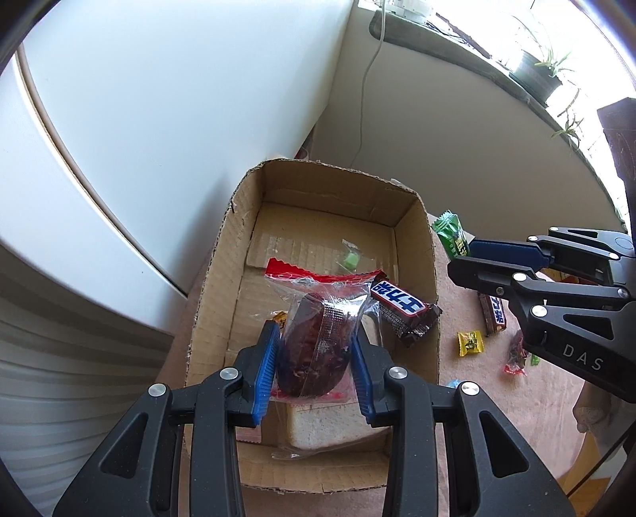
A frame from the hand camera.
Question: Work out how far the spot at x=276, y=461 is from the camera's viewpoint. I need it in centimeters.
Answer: 13.9 cm

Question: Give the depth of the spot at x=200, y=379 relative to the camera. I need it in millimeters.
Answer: 140 mm

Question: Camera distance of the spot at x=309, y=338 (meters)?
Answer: 0.092 m

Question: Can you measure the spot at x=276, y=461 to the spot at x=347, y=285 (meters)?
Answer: 0.151 m

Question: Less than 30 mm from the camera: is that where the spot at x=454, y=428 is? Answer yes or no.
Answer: no

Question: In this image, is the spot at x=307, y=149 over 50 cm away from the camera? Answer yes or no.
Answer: yes

